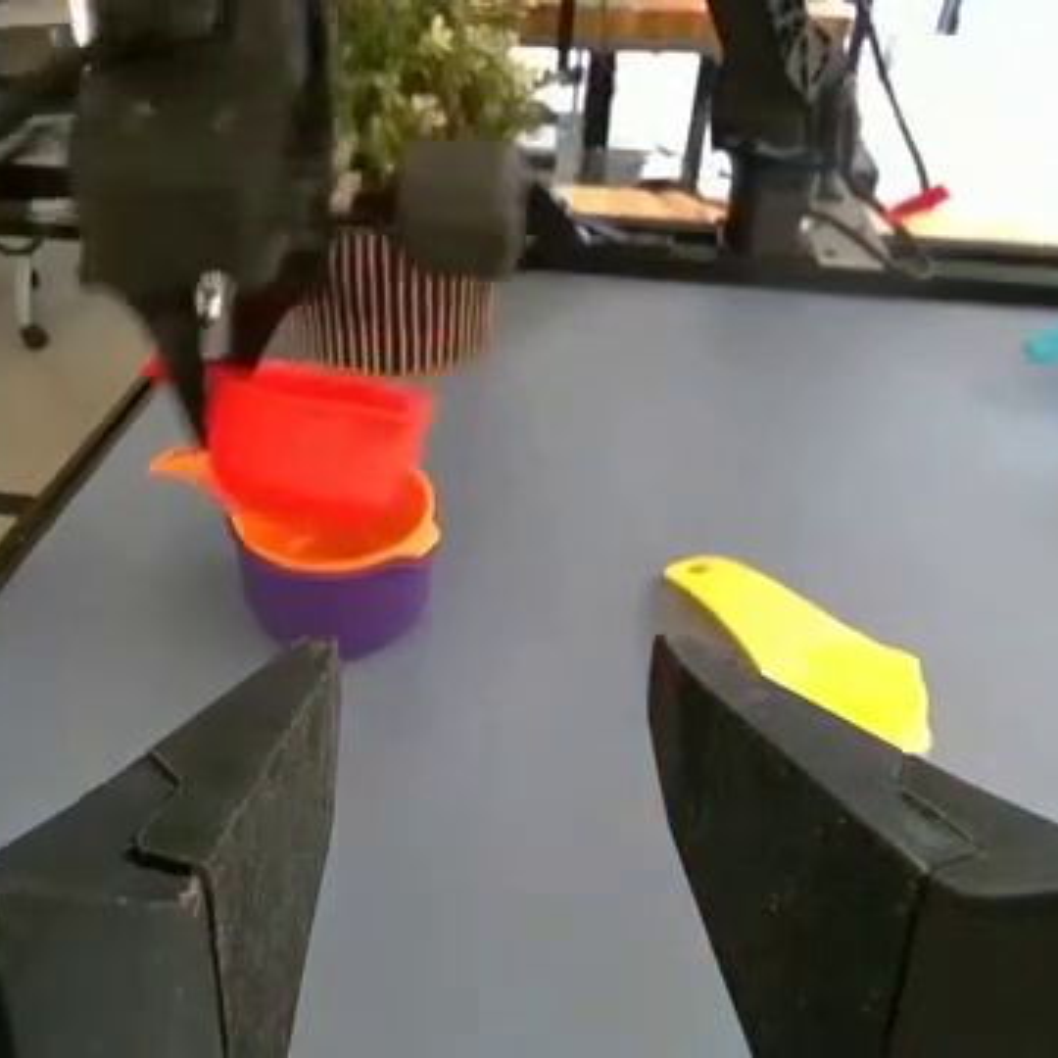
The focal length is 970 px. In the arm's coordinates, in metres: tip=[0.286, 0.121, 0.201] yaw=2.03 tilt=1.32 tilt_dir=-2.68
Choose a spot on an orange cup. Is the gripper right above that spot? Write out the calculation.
Orange cup: pixel (345, 530)
Spot straight below the gripper: below the picture
Error right in the picture ≈ -0.044 m
Error up in the picture ≈ 0.209 m
Picture right, in the arm's axes = (cos(yaw), sin(yaw)) = (cos(2.03), sin(2.03)) = (-0.443, 0.896)
Picture up, in the arm's axes = (-sin(yaw), cos(yaw)) = (-0.896, -0.443)
Move = error right · picture right + error up · picture up = -0.044 · (-0.443, 0.896) + 0.209 · (-0.896, -0.443) = (-0.168, -0.132) m
New position = tip + move = (0.286, 0.121) + (-0.168, -0.132) = (0.118, -0.011) m
Length of the move = √((-0.168)² + (-0.132)²) = 0.214 m
Lined up (within 0.02 m)? 0.214 ≥ 0.02, so no
